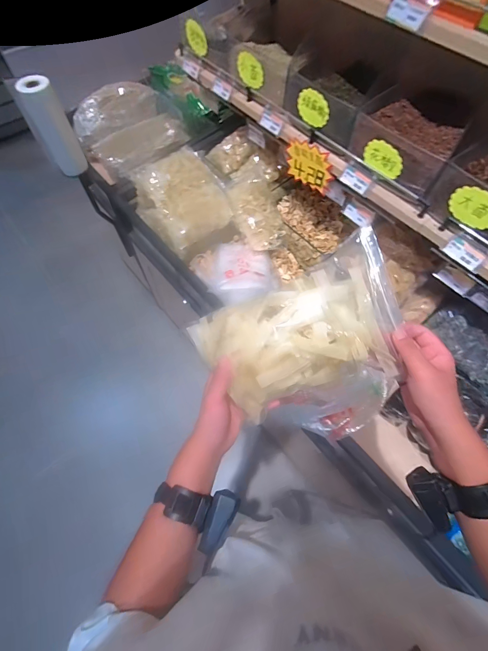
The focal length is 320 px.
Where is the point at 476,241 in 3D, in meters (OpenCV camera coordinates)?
(0.545, -0.196, 0.742)

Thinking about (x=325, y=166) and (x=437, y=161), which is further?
(x=325, y=166)

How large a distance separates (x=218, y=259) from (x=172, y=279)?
8.85 inches

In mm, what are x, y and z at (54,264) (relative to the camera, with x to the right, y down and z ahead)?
(-1272, -410, 2132)

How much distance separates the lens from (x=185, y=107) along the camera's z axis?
147.6cm

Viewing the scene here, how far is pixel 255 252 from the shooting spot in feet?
3.712

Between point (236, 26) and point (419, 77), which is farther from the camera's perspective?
point (236, 26)

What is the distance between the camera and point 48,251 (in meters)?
2.104

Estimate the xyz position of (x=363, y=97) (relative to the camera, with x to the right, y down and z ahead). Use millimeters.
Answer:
(337, -641, 893)

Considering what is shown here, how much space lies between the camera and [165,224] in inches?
40.50

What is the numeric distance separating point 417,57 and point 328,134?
1.274 ft

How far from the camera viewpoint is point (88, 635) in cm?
30.8

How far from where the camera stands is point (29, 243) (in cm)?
203.7

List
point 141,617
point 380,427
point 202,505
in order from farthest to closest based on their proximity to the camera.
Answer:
point 380,427 → point 202,505 → point 141,617

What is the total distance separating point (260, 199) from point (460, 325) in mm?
725

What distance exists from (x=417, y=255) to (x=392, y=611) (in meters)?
0.962

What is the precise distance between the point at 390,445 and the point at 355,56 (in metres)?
1.255

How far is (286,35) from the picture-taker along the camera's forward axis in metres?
1.141

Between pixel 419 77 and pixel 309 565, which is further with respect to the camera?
pixel 419 77

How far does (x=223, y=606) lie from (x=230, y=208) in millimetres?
1026

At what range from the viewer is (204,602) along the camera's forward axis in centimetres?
29.7

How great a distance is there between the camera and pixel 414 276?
100.7cm

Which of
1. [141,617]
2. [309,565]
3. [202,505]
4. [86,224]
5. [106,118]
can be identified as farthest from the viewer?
[86,224]
